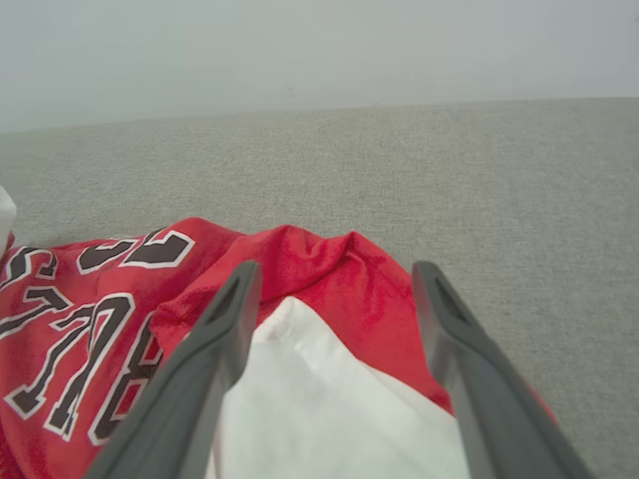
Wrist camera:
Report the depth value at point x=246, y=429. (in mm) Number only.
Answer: 147
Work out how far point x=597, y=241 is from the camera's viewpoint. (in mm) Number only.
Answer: 216
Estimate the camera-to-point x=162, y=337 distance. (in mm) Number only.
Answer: 173
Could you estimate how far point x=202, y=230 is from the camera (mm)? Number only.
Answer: 203
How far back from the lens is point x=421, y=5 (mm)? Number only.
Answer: 491
